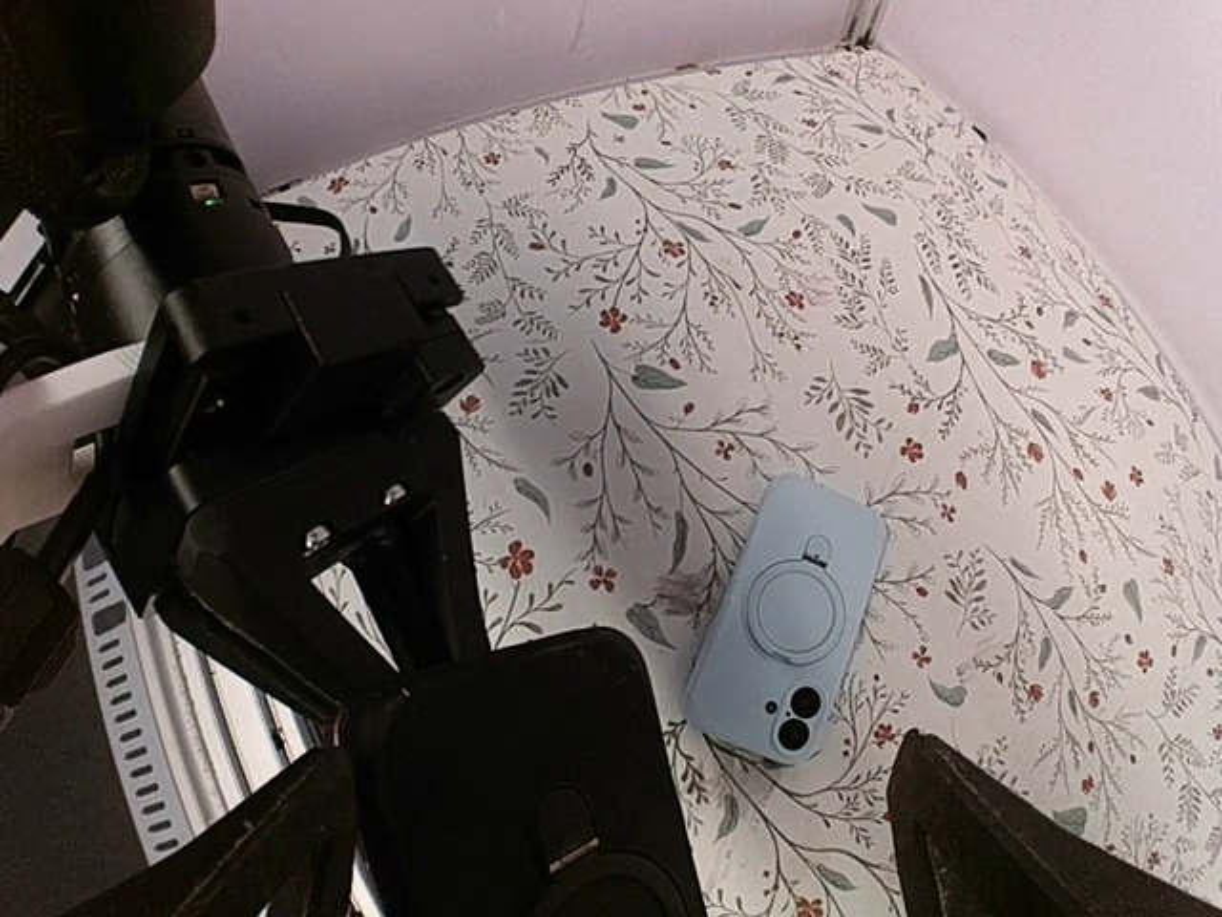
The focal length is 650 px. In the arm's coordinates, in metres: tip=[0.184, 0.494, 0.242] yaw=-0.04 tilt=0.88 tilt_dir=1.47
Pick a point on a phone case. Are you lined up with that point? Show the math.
Phone case: pixel (774, 658)
Where the gripper would land, going straight down: (610, 776)
Gap right in the image ≈ 0.092 m
Gap up in the image ≈ 0.046 m
Image right, in the arm's axes = (cos(yaw), sin(yaw)) = (cos(-0.04), sin(-0.04)) = (0.999, -0.040)
Image up, in the arm's axes = (-sin(yaw), cos(yaw)) = (0.040, 0.999)
Move = gap right × image right + gap up × image up = 0.092 × (0.999, -0.040) + 0.046 × (0.040, 0.999) = (0.094, 0.042) m
Target = tip + move = (0.184, 0.494) + (0.094, 0.042) = (0.278, 0.536) m
Length of the move = √(0.094² + 0.042²) = 0.103 m
Lined up (within 0.02 m)? 0.103 ≥ 0.02, so no
